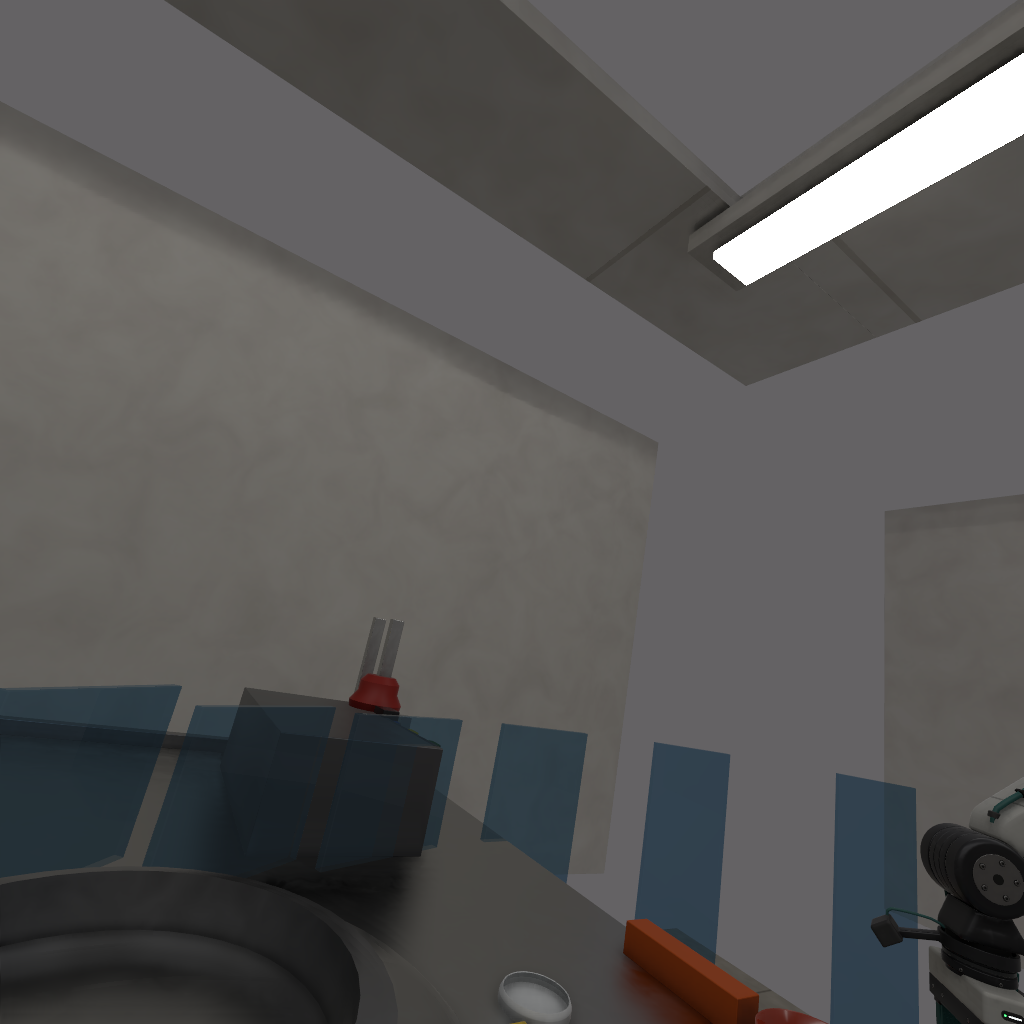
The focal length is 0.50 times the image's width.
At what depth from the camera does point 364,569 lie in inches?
127.61

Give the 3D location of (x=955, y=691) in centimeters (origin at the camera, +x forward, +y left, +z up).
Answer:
(438.1, -361.3, -146.2)

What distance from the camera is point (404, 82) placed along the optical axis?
210.0cm

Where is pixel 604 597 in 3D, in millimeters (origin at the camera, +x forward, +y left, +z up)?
(4206, -723, -669)

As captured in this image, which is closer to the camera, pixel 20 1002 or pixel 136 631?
pixel 20 1002

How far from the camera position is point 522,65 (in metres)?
1.958

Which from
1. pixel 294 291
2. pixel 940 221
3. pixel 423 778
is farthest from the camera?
pixel 294 291

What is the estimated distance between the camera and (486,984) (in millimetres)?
753

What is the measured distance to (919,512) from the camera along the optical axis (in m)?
5.001

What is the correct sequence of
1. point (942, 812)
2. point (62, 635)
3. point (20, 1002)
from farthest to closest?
point (942, 812) → point (62, 635) → point (20, 1002)

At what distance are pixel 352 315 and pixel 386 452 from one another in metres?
0.898

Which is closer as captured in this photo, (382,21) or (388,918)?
(388,918)

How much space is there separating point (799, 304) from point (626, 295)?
894mm

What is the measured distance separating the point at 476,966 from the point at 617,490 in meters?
3.851

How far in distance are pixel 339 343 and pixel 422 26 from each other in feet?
5.796

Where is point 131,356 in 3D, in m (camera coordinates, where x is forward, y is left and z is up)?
(2.756, 1.950, 0.797)

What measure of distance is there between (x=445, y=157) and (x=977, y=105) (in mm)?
1897

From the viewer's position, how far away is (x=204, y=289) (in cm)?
298.1

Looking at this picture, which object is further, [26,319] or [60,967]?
[26,319]

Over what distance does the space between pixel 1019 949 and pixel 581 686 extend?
3.507m

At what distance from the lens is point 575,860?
3.746 meters

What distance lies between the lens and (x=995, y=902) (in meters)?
0.572

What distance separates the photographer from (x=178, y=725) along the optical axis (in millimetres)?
2652
